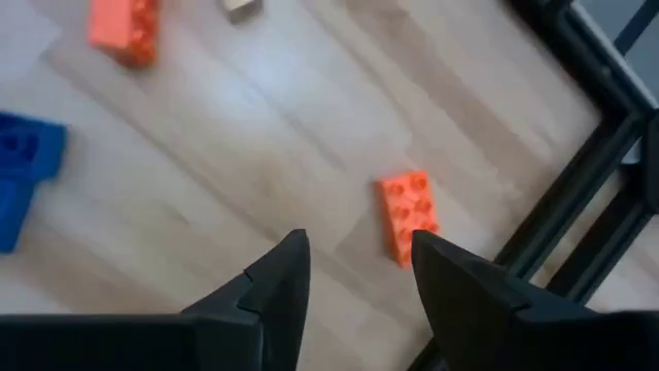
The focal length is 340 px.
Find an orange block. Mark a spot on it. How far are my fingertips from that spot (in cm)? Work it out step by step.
Where the fingertips would meet: at (367, 244), depth ≈ 10.9 cm
Orange block: at (406, 192), depth ≈ 22.6 cm
Ahead = object depth - fingertip depth = 22.6 - 10.9 = 11.7 cm
Right of the fingertips ≈ 3.8 cm
Down from the fingertips ≈ -1.5 cm
Total distance = √(ahead² + right² + down²) = √(11.7² + 3.8² + (-1.5)²) = 12.4 cm
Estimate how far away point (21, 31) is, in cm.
19.2
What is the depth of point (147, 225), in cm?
21.3
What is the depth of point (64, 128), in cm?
19.4
